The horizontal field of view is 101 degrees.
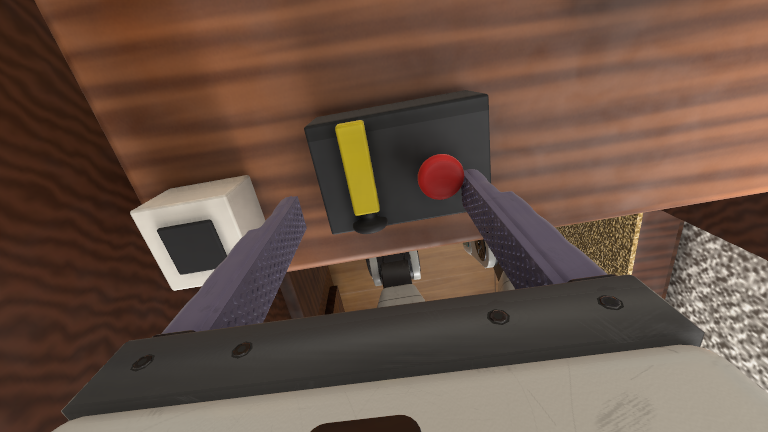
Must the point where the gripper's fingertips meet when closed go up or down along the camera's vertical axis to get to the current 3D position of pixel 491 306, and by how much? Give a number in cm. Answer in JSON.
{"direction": "down", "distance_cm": 3.1}

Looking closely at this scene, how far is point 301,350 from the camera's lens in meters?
0.070

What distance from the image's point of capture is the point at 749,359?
23.09 inches

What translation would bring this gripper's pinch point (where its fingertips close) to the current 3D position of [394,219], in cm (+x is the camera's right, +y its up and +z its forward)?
(1.0, -1.3, 2.4)

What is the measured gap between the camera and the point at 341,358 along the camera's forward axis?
6.6 centimetres

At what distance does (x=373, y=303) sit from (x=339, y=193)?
116.8 cm

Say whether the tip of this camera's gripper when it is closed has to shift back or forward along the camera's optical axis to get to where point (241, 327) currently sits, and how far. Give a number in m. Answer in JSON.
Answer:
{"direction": "back", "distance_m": 0.128}

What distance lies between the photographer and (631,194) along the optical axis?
0.287 metres

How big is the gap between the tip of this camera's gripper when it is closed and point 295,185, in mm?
98

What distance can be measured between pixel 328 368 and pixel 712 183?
383 mm

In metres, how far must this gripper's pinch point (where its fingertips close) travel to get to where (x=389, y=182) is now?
0.019

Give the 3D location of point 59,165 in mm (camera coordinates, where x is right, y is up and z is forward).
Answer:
(-291, 45, 285)

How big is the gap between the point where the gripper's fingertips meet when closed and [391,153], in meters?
0.033

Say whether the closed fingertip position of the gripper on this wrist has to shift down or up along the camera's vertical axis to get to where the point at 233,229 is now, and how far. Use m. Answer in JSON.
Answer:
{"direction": "down", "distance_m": 0.020}

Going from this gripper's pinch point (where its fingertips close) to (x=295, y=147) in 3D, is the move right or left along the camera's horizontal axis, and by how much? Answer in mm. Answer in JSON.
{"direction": "left", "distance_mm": 70}

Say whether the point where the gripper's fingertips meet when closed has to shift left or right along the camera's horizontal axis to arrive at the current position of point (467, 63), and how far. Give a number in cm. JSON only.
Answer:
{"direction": "right", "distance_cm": 6.4}

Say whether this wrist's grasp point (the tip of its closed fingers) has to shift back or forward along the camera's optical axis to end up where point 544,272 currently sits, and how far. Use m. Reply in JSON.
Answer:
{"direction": "back", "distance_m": 0.109}

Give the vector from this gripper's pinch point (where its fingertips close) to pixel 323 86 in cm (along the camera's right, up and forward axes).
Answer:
(-4.4, 8.8, 3.2)

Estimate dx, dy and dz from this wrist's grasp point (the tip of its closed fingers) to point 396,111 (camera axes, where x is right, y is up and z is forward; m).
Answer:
(0.010, 0.056, -0.006)

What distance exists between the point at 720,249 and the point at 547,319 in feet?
2.665
